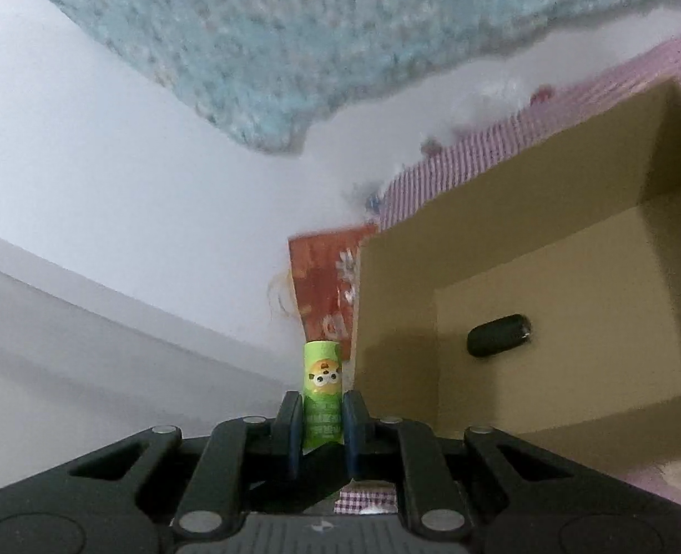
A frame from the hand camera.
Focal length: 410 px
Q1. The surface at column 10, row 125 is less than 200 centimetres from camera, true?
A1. yes

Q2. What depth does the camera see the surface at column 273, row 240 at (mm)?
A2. 1025 millimetres

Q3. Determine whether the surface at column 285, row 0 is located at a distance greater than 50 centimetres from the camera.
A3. yes

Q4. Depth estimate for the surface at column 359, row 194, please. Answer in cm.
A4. 123.8 centimetres

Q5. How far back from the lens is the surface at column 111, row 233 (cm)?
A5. 76.1 centimetres

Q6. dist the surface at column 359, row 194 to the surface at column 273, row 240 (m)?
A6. 0.347 metres

